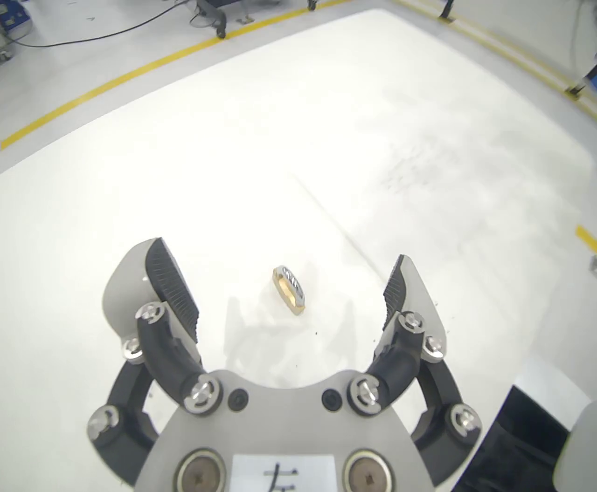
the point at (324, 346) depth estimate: 22 cm.
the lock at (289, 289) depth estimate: 21 cm.
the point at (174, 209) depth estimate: 26 cm.
